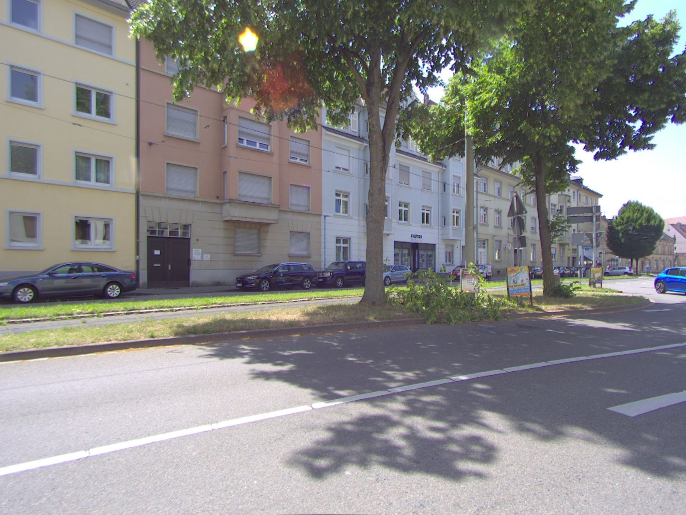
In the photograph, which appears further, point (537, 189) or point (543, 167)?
point (543, 167)

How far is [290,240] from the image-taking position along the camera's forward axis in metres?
28.9

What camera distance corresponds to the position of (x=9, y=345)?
6303mm

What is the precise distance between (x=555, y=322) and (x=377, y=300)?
4.45 meters

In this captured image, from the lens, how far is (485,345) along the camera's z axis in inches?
297

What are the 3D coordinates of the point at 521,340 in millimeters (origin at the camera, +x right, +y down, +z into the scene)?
(3334, 1503, 8002)

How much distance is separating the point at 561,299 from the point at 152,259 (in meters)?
19.2

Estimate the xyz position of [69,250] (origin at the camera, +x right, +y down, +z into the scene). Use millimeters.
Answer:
(-12726, -308, 19212)

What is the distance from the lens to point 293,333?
8.44m

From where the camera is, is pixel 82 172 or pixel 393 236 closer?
pixel 82 172

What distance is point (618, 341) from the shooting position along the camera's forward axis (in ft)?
26.9

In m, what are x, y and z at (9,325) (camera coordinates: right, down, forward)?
(-7.72, 1.52, 9.51)

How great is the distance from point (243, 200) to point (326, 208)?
770cm

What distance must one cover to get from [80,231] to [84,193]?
479 cm

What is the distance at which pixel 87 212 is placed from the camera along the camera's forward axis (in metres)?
19.8

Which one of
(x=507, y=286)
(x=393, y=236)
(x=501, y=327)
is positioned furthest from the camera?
(x=393, y=236)

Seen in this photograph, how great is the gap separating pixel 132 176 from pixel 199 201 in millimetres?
3716

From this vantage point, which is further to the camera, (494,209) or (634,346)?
(494,209)

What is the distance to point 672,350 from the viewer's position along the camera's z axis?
7436 mm

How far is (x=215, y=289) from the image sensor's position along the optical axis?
22.1m

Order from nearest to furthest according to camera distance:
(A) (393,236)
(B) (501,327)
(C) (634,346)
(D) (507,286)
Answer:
(C) (634,346), (B) (501,327), (D) (507,286), (A) (393,236)

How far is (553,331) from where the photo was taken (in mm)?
9320

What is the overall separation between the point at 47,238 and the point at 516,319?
19.5 m
